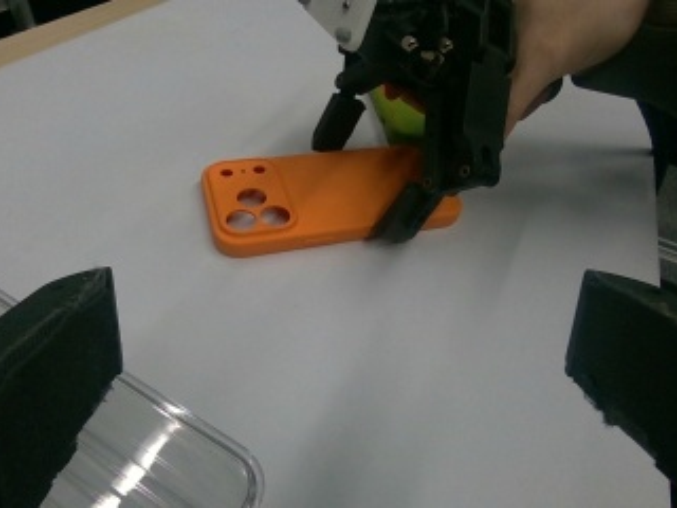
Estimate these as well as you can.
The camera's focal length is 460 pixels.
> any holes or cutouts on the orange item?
Yes, it has three large round holes and two smaller ones near its left end.
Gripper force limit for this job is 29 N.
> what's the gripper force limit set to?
The gripper force limit is 29 N.
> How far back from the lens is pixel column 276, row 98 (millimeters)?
373 millimetres
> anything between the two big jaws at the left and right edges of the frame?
No, those jaws are open and not gripping anything.
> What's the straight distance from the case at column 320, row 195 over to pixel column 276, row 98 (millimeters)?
139 millimetres
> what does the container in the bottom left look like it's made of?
It looks like clear plastic.
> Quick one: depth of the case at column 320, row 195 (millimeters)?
276 millimetres
